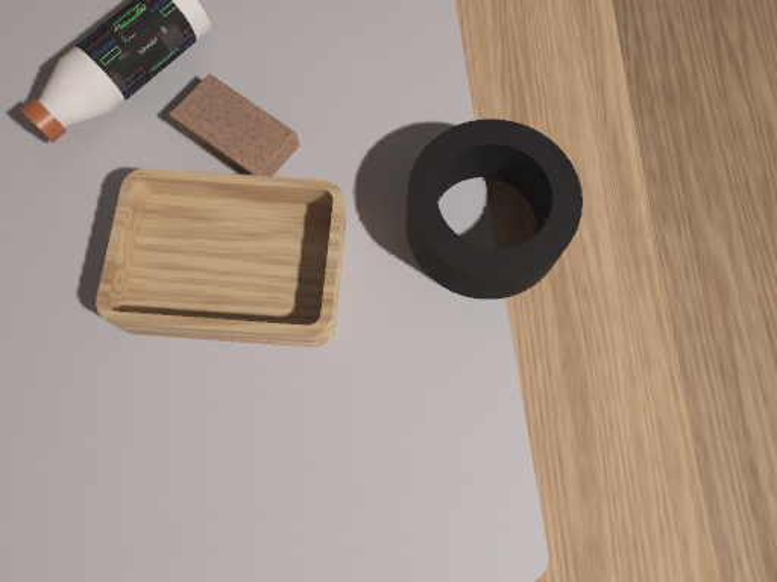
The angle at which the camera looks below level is 72°.
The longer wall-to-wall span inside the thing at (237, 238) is 13.9 centimetres.
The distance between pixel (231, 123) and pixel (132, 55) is 8.5 centimetres.
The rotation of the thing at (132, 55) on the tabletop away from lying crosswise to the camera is 48°.
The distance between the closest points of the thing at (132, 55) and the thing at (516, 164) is 20.4 centimetres.
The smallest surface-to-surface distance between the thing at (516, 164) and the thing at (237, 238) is 4.3 centimetres.
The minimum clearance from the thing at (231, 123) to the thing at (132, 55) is 3.2 centimetres.
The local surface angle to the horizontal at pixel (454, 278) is 90°.
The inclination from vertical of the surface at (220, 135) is 90°.
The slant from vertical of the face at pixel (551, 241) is 90°.
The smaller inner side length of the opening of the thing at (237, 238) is 9.6 centimetres.
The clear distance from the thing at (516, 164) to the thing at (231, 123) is 9.4 centimetres.
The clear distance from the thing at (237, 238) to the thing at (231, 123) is 0.6 centimetres.
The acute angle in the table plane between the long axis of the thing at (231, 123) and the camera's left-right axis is 37°.
